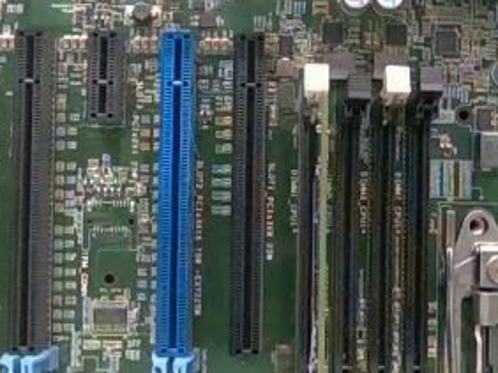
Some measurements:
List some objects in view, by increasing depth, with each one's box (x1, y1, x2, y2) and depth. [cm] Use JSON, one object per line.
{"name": "black PCIe slot", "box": [11, 32, 55, 350], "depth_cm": 20.0}
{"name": "black PCIe slot", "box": [230, 34, 267, 354], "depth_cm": 20.1}

